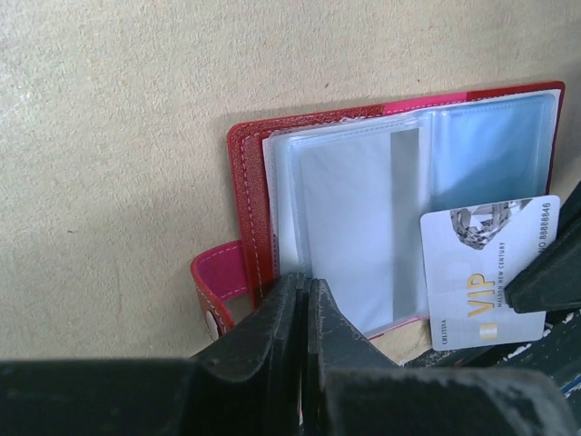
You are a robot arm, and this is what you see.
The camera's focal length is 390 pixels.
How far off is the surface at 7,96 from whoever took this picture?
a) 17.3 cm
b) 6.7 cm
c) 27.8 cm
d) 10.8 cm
d
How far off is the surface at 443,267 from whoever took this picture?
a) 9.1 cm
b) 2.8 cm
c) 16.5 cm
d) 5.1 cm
c
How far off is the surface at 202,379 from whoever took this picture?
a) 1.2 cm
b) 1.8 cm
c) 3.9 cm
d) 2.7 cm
c
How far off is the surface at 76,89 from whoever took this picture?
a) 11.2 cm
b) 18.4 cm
a
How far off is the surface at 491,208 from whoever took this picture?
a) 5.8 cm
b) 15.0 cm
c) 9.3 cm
b
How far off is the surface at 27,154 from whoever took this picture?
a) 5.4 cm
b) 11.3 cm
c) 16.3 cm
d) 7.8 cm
b
